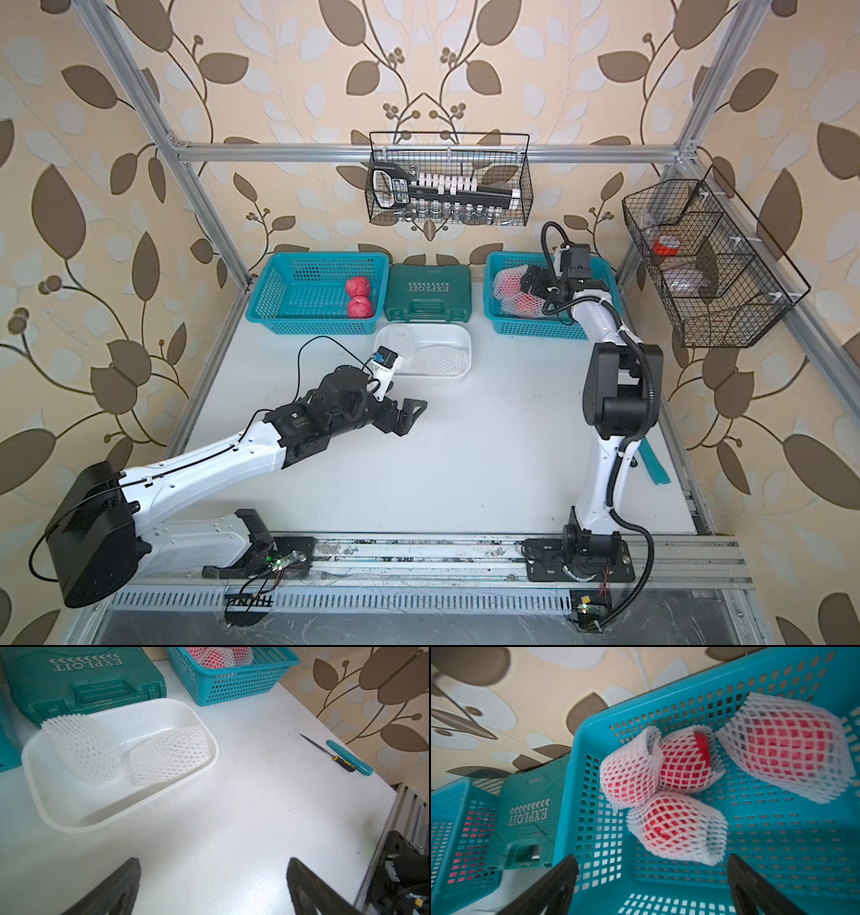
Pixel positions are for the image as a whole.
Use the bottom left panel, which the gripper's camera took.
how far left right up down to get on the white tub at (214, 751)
right: 0.2 cm, up: 1.2 cm
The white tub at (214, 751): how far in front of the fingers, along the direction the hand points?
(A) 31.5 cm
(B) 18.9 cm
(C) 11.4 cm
B
